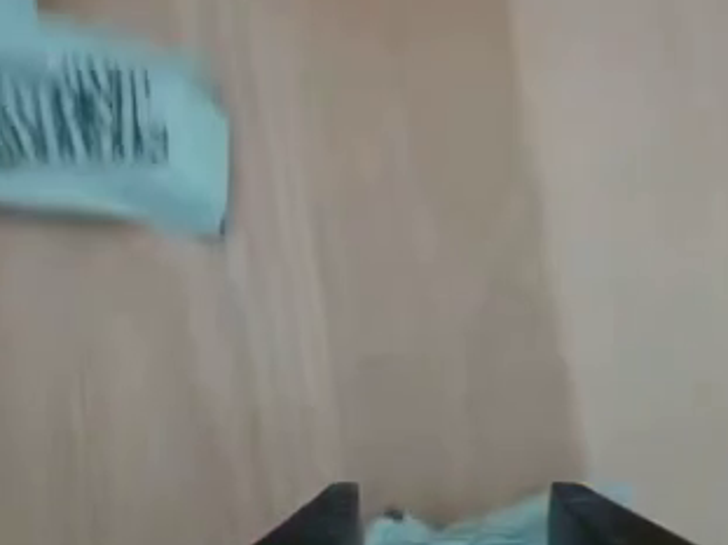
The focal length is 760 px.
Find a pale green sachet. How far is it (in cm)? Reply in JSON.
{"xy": [80, 125], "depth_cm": 13.7}
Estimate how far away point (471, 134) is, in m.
0.157
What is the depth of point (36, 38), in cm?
13.5
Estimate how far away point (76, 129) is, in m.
0.137
